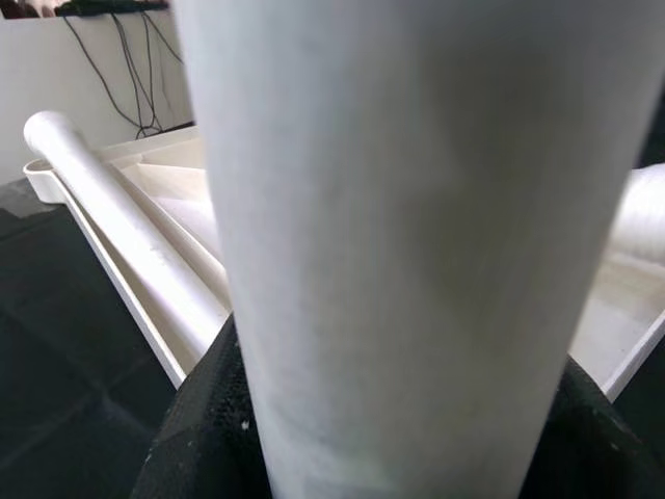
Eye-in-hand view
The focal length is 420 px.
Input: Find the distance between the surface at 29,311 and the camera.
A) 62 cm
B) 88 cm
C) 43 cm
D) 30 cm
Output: D
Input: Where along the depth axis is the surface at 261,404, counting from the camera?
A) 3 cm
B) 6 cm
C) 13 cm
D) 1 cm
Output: B
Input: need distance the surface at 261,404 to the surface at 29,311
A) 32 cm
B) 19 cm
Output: A
